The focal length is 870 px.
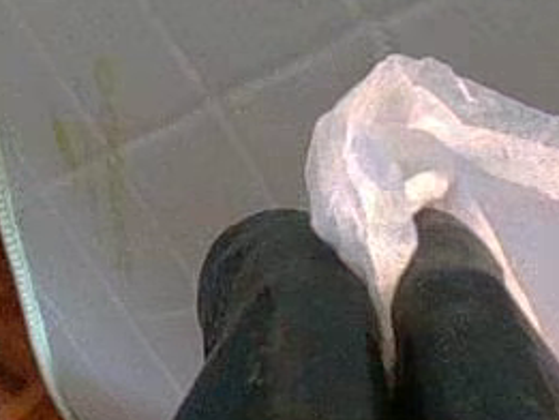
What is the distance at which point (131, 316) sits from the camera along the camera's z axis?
0.61 metres

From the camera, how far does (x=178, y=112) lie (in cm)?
44.6

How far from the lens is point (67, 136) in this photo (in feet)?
1.74

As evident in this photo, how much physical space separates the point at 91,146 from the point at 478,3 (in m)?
0.29

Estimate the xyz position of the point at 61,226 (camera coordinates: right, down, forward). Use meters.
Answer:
(-0.149, 0.012, 0.603)

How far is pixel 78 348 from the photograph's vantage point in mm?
711

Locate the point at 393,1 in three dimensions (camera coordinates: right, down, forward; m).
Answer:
(0.042, -0.077, 0.323)

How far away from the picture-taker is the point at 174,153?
0.47 meters

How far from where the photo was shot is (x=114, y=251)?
573 millimetres

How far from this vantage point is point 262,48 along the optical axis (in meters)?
0.38

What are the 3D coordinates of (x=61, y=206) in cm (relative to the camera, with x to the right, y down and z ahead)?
(-14.5, -0.1, 58.6)

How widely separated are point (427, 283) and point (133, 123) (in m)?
0.42

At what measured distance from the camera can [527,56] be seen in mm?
299

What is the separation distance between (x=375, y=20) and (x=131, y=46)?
0.503 ft

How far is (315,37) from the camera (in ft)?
1.17

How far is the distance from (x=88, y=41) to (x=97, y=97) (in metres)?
0.03
